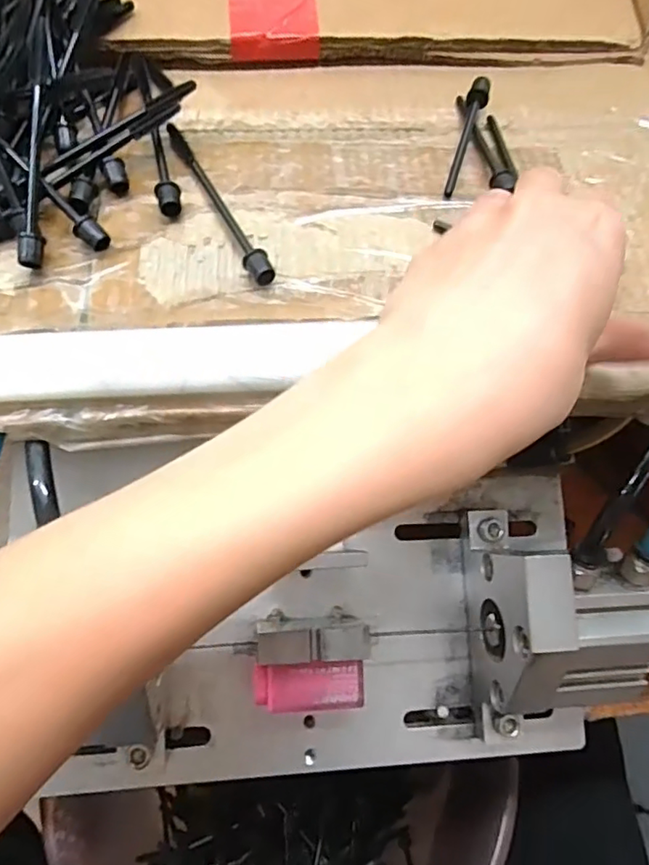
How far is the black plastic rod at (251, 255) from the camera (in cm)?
25.1
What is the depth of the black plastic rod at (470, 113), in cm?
27.6
